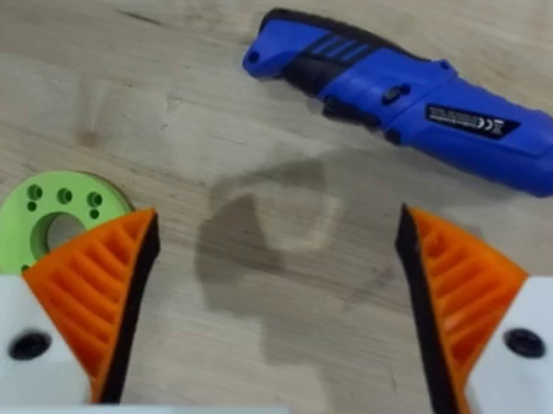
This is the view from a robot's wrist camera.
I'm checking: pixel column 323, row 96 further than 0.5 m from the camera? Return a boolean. false
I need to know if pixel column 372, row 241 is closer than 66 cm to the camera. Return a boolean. true
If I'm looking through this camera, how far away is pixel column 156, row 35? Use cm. 33.7 cm
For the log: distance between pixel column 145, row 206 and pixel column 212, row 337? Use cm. 9.5 cm
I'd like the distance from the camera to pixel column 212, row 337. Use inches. 13.5 in
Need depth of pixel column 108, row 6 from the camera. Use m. 0.337 m
